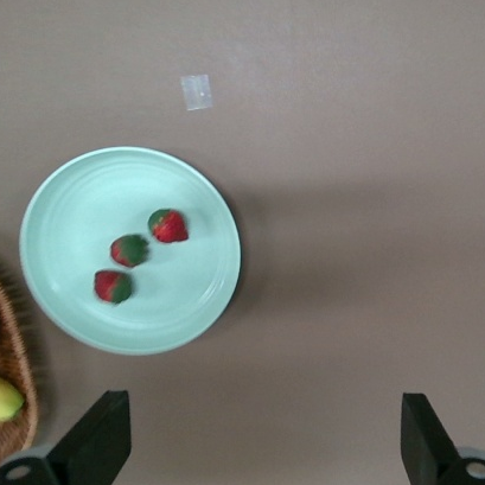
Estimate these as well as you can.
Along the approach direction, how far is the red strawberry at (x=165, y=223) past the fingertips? approximately 10 in
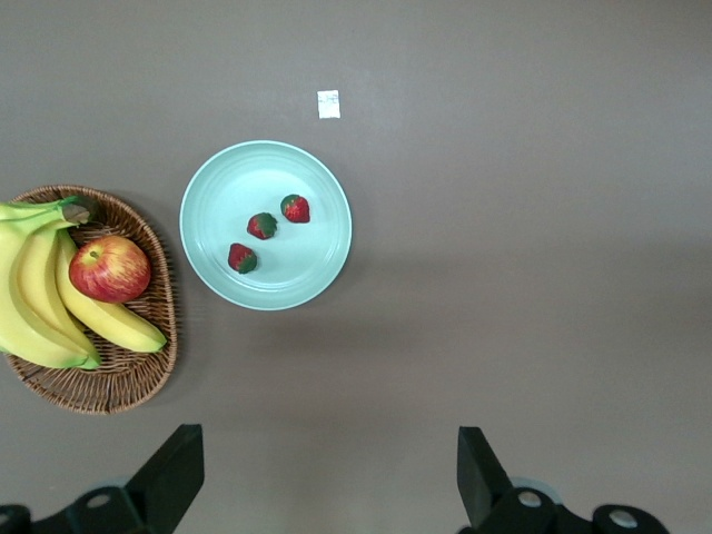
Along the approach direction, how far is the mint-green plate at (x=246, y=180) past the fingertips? approximately 14 in
